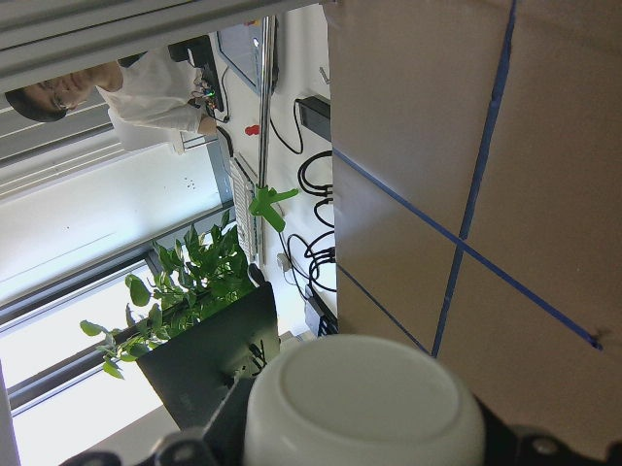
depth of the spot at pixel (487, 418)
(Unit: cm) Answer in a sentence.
The spot at pixel (487, 418) appears at a camera distance of 12.0 centimeters.
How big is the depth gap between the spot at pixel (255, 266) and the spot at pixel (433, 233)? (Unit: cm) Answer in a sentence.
Measured from the camera, the spot at pixel (255, 266) sits behind the spot at pixel (433, 233) by 101.8 centimeters.
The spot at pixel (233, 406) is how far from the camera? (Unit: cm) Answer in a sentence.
The camera depth at the spot at pixel (233, 406) is 13.0 centimeters.
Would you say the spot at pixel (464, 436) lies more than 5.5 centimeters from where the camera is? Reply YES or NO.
YES
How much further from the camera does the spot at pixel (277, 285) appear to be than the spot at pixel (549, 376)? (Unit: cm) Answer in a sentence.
Compared with the spot at pixel (549, 376), the spot at pixel (277, 285) is farther from the lens by 99.7 centimeters.
